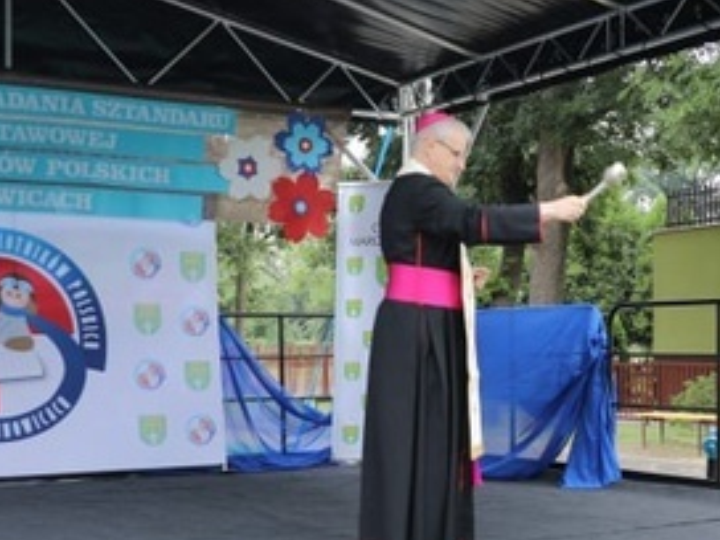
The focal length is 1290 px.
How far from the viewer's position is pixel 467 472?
161 inches

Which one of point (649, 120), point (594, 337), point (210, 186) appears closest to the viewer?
point (594, 337)

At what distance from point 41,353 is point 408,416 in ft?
12.4

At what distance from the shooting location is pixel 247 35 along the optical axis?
8.01 metres

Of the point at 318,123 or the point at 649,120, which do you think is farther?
the point at 649,120

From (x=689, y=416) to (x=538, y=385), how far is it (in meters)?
5.47

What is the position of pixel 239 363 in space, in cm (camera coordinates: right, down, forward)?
(-75, 60, 823)

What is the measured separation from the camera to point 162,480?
7266mm

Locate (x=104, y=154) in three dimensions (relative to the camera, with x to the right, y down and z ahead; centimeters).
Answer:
(-142, -63, 757)

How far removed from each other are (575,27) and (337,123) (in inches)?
83.7

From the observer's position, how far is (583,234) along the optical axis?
89.6 ft

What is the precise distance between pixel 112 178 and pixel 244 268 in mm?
23177

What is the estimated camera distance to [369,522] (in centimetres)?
404

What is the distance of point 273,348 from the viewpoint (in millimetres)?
9391

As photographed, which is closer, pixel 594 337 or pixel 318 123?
pixel 594 337

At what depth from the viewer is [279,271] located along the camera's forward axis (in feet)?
169

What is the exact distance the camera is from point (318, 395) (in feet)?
30.2

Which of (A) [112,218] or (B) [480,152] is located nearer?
(A) [112,218]

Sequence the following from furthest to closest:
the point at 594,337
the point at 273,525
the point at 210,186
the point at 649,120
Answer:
the point at 649,120 → the point at 210,186 → the point at 594,337 → the point at 273,525

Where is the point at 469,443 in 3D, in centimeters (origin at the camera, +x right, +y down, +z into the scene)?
(35, 55, 407)

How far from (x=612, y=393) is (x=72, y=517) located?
2.85 metres

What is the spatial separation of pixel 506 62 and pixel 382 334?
4010 millimetres

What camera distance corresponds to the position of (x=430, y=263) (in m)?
4.07
